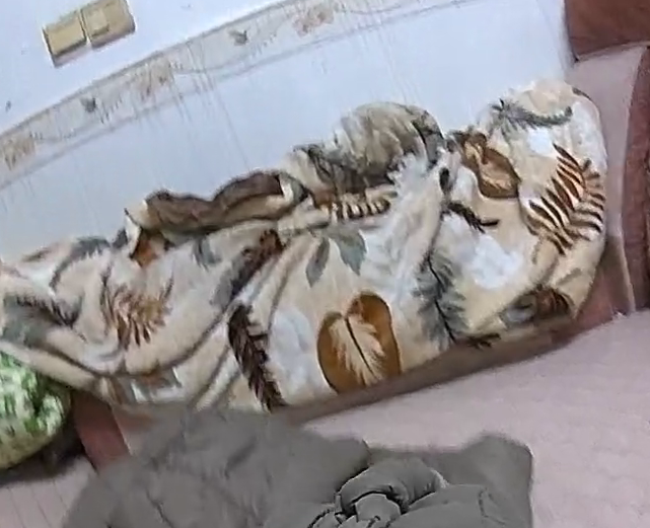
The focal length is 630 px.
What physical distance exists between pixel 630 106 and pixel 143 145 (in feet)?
2.656

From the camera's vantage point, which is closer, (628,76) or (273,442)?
(273,442)

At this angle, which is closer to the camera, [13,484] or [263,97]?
[13,484]

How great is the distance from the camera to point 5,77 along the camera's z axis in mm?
1088

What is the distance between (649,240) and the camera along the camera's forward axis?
0.762 meters

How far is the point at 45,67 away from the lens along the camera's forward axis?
1.084 metres

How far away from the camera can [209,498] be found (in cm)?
44.7

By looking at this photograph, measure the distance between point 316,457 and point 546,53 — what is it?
0.884 meters

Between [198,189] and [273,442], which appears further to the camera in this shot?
[198,189]

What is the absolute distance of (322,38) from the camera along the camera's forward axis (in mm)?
1060

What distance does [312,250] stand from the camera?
0.859 m

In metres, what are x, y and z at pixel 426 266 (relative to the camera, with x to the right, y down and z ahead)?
(0.127, 0.000, 0.781)

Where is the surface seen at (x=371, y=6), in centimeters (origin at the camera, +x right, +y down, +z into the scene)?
(8.6, -46.5, 104.8)

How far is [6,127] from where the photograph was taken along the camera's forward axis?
1104 mm

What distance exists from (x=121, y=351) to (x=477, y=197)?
0.539 m

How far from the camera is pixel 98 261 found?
3.174 ft

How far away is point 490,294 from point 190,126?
0.627 m

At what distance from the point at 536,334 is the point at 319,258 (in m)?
0.303

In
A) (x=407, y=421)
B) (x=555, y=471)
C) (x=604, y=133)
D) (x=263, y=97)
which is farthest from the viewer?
(x=263, y=97)

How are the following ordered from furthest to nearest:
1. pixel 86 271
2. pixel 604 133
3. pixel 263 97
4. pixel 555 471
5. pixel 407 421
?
pixel 263 97
pixel 86 271
pixel 604 133
pixel 407 421
pixel 555 471

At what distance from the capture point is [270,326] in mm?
824

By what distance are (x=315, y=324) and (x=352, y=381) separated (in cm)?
8.7

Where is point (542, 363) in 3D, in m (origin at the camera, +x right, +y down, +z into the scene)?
(0.270, 0.114, 0.736)
